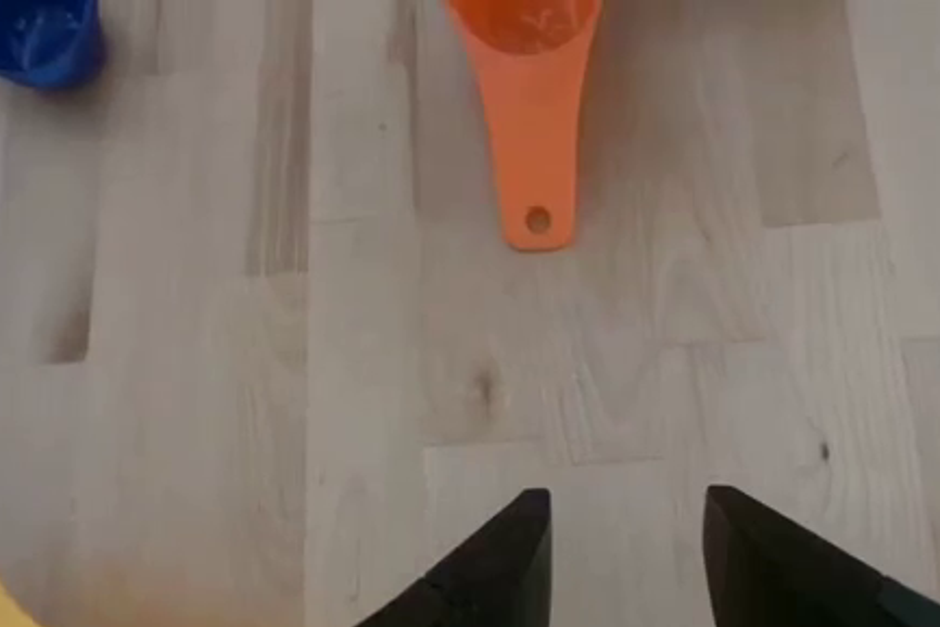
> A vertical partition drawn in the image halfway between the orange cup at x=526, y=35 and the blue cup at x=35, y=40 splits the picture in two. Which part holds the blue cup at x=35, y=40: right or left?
left
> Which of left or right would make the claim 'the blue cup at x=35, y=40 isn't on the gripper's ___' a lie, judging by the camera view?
left
